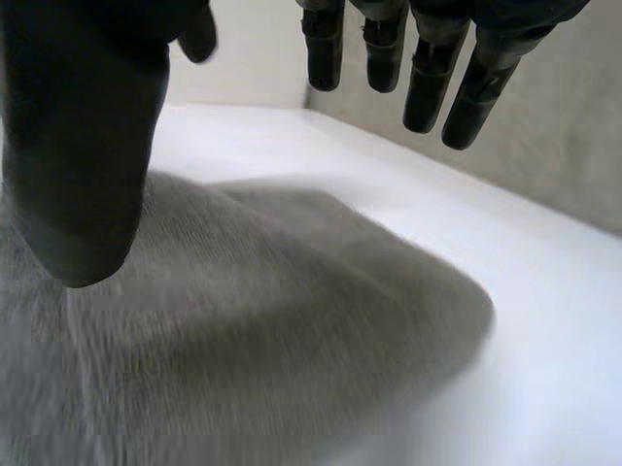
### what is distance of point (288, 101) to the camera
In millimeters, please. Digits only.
930

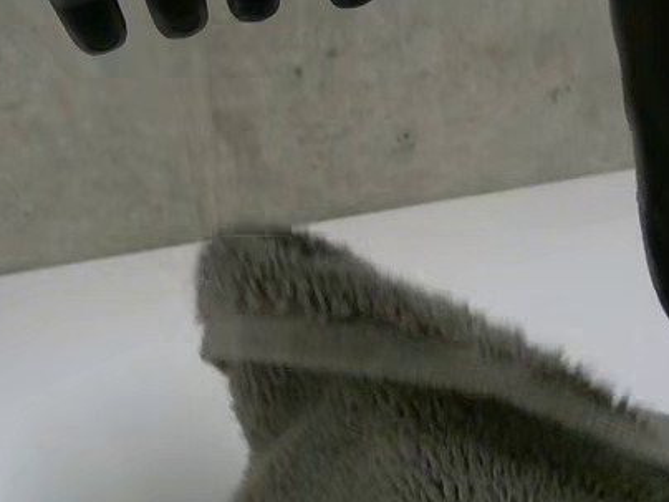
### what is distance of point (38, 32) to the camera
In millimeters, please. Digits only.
542

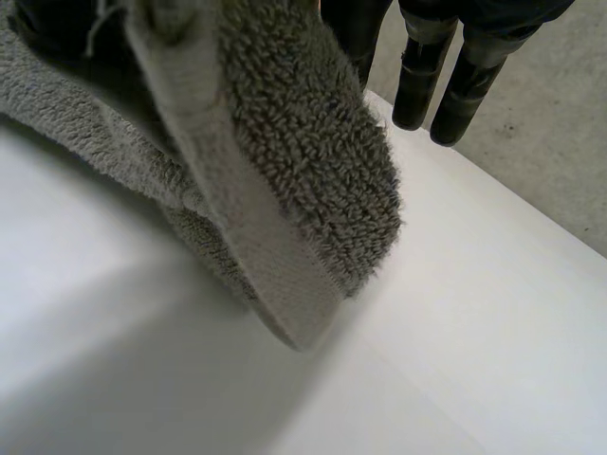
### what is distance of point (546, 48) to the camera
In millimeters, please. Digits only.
546

